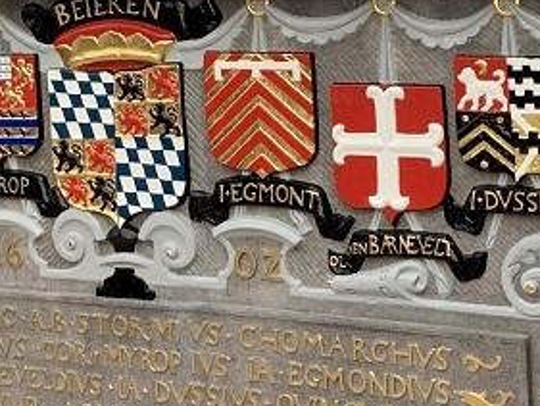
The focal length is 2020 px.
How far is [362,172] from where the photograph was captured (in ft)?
15.7

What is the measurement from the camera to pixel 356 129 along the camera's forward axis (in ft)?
15.7

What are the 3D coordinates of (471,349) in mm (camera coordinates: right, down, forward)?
(467, 338, 4671)

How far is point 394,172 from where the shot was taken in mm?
4738

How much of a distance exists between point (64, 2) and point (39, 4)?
0.30ft

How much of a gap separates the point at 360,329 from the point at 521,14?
866 mm

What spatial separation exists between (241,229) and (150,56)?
51 centimetres

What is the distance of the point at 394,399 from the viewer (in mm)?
4804

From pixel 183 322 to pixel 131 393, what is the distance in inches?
10.4

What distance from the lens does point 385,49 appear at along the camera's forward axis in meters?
4.75

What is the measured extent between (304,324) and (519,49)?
0.90 meters

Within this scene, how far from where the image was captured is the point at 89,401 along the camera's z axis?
538cm

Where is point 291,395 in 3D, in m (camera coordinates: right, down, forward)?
(0.05, 0.47, 4.99)

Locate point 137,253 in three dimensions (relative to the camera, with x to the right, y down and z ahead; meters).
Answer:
(-0.35, 0.13, 5.27)

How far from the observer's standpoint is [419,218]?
4.74 metres

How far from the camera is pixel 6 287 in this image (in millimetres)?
5548

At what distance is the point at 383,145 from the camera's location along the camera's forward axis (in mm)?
4758

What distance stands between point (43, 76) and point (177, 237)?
597mm
